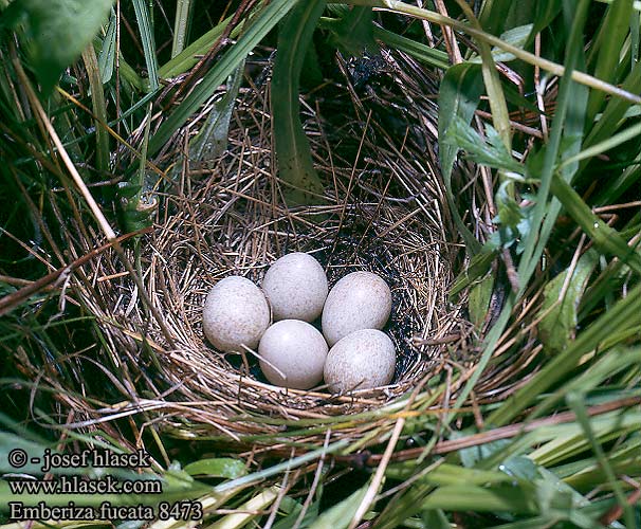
Teleop here, how wide is the nest cup at (267,231) so I can set the jaws? Give it in cm.
Answer: 9.3
Would the pale speckled egg at (235,314) go between two walls 3 centimeters apart?
Answer: yes
How far into the scene is the pale speckled egg at (235,314), counting from the camera? Give it in cm.
Answer: 25.4
Measure the egg clutch at (296,332) for me, longest side. Give it in cm.
Answer: 4.8
